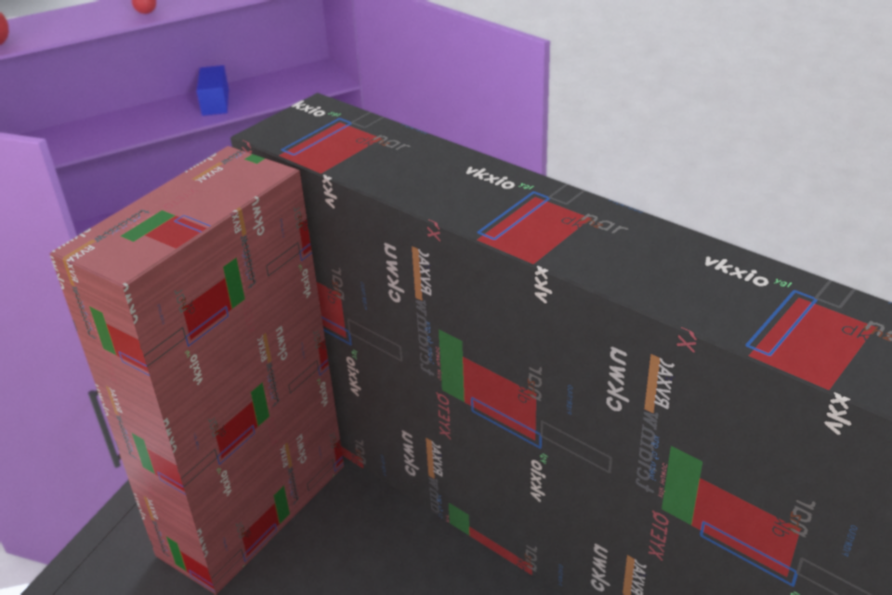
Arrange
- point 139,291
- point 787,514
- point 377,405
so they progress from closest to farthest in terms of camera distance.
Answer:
1. point 787,514
2. point 139,291
3. point 377,405

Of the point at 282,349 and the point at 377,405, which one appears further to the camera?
the point at 377,405

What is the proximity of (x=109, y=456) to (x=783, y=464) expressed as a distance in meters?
1.552

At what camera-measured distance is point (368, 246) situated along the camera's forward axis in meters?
0.392

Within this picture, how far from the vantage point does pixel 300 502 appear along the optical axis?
1.540 feet

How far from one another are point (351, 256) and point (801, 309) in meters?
0.180

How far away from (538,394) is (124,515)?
0.752 feet

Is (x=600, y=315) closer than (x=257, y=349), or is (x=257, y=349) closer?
(x=600, y=315)

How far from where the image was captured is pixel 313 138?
0.413 m

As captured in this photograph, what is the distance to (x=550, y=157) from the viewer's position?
10.646ft

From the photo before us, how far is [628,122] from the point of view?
3.420 meters

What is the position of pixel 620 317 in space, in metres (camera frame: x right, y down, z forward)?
(0.057, 0.007, 0.319)

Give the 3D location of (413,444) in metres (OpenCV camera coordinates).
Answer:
(-0.015, 0.068, 0.447)

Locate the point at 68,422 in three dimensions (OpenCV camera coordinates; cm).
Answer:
(-64.3, 21.3, 165.6)

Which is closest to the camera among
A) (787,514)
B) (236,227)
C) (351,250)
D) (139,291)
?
(787,514)

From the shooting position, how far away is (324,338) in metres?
0.441

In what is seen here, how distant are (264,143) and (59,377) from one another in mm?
1312

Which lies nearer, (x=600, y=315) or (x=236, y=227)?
(x=600, y=315)

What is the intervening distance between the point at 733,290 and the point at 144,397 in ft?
0.712

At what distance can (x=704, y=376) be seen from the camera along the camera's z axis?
0.308 meters

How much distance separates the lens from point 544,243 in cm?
34.5

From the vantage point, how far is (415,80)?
1730mm

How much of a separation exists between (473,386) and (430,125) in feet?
4.627
